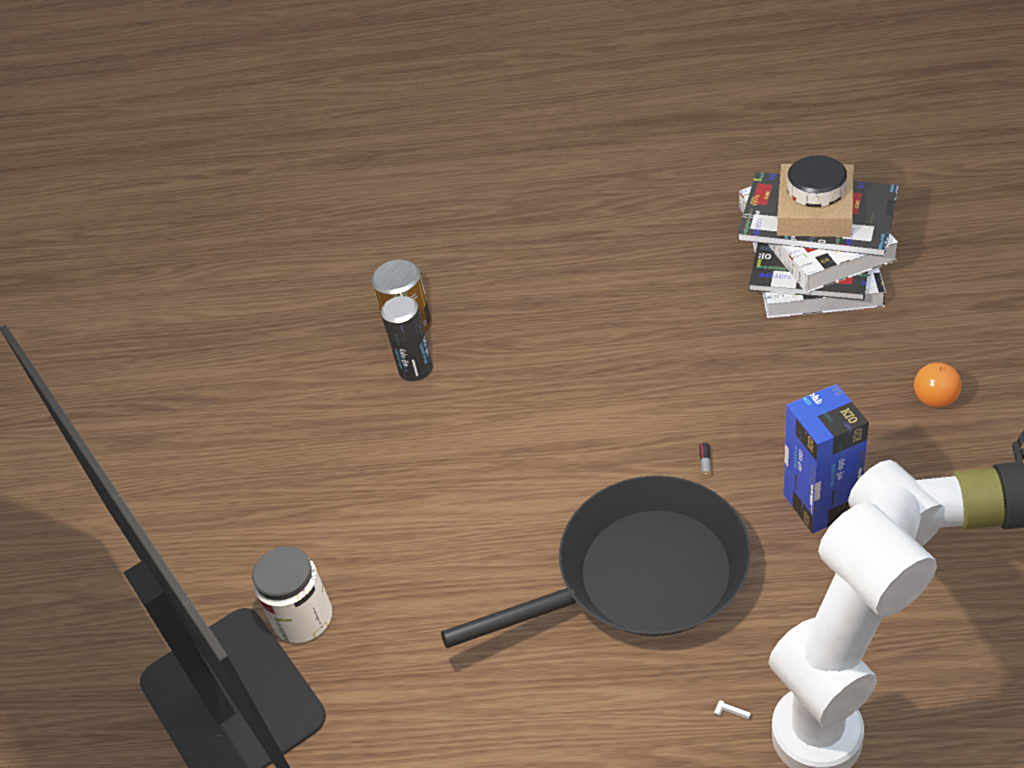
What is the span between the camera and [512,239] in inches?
84.52

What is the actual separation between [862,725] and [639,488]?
1.387 ft

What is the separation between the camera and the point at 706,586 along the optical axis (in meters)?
1.649

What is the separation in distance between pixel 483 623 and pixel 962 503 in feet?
1.904

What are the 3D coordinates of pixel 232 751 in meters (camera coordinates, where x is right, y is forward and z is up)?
(-0.335, 1.574, -0.441)

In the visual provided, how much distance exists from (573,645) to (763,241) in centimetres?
69.3

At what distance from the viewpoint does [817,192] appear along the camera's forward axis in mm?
1884

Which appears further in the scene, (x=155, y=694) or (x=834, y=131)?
(x=834, y=131)

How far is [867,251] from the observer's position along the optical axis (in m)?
1.900

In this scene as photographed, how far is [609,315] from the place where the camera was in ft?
6.560

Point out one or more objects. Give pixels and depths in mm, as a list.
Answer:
- hex key (731, 710): 1528 mm
- monitor (239, 633): 1687 mm

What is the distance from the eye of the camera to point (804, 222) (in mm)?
1906

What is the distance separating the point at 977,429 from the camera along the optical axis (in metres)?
1.762

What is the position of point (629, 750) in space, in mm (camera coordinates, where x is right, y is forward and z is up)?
(136, 1518, -424)

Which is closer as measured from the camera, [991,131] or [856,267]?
[856,267]

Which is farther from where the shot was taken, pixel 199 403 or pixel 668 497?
pixel 199 403

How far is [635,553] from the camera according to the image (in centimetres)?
169.6

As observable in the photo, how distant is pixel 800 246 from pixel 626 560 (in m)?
0.565
